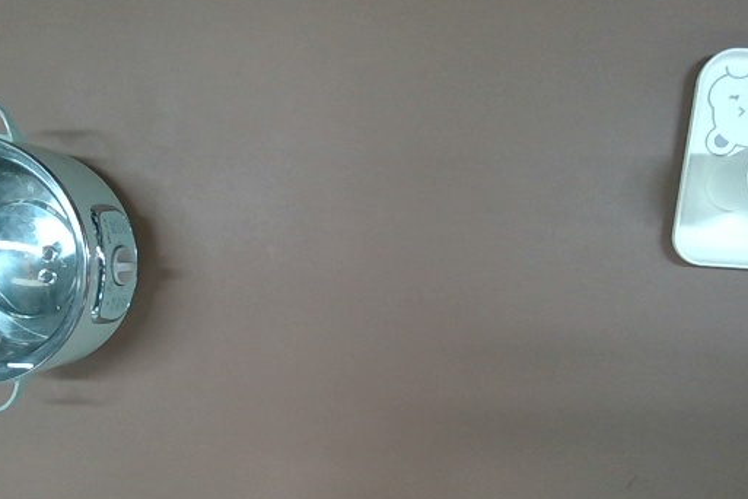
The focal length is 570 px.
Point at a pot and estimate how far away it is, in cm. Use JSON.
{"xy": [2, 280], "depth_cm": 60.5}
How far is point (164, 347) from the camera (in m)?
0.678
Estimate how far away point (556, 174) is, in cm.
61.4
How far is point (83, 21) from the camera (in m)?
0.633
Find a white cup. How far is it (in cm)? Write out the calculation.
Position in the image: (739, 186)
Edges: (740, 152), (740, 210)
Size in the image = 210 − 152 = 58 px
Real size ≈ 5.8 cm
Depth = focal length × real size / size in the image = 570 × 5.8 / 58 = 57.0 cm
